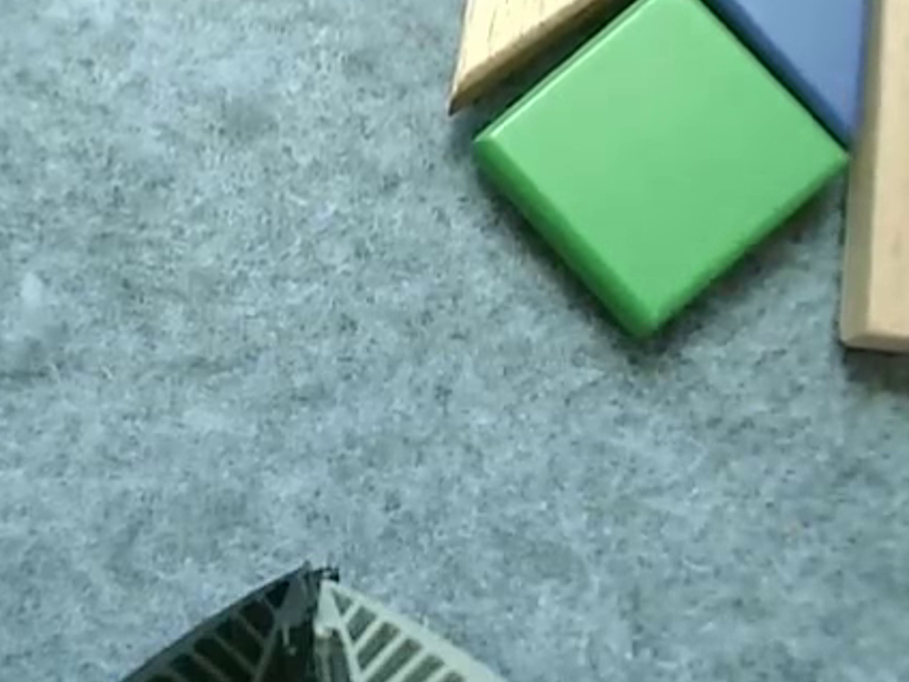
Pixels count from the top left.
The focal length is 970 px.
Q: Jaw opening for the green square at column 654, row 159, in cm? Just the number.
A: 3.5
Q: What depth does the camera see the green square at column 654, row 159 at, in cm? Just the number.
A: 12.7
